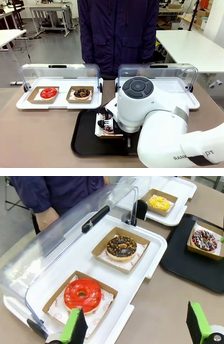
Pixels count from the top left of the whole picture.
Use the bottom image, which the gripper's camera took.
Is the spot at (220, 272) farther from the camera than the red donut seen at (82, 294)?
Yes
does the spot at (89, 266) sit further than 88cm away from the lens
No
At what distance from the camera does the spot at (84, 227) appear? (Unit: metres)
Roughly 0.354m.
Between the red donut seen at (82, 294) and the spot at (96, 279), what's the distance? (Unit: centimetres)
It comes to 5.4cm.
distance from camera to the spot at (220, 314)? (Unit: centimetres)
Close to 45.7cm.
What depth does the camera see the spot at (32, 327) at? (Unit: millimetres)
387mm from the camera.
